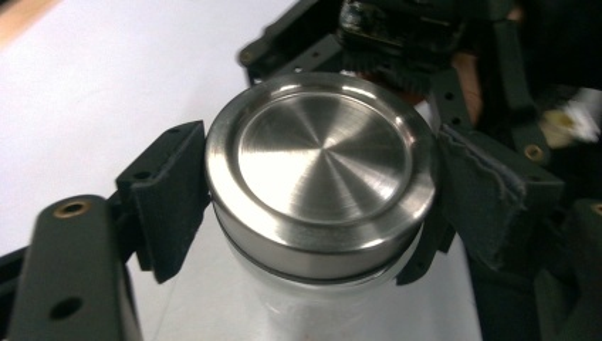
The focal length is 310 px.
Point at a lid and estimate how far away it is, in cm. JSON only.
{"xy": [320, 157], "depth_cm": 9.3}
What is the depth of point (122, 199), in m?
0.07
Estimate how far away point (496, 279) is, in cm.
20.9
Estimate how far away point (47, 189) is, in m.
0.25
